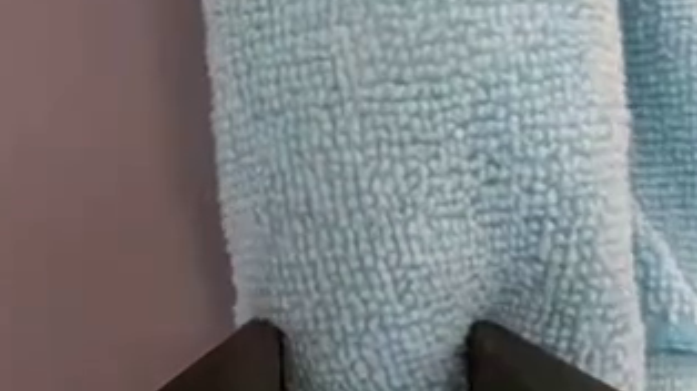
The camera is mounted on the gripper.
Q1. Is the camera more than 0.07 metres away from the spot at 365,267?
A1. yep

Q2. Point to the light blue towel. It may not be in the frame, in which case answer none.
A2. 418,116

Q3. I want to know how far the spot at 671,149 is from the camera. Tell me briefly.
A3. From the lens, the spot at 671,149 is about 0.136 metres away.

